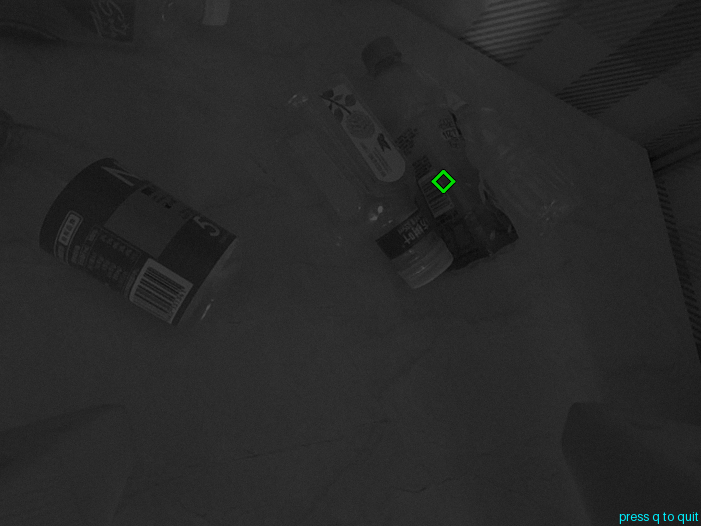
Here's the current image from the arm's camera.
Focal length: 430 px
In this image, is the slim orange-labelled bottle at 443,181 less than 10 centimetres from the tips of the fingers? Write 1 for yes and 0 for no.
0
